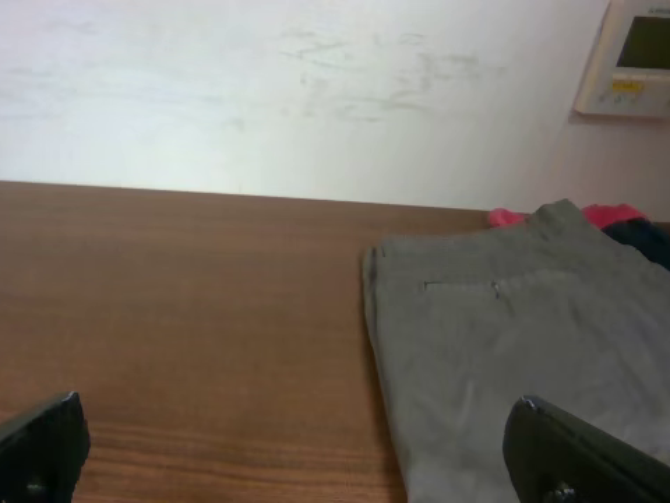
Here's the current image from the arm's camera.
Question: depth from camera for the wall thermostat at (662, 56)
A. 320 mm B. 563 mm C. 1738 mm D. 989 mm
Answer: B.

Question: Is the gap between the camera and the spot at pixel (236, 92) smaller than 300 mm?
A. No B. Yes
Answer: A.

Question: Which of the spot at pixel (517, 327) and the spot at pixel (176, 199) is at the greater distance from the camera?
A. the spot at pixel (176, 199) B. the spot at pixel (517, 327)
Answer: A.

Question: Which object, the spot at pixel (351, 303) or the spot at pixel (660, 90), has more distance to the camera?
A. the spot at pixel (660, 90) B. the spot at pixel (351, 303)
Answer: A.

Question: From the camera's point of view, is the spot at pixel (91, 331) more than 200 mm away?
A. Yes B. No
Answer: A.

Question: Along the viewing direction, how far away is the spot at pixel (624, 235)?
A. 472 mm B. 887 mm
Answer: A.

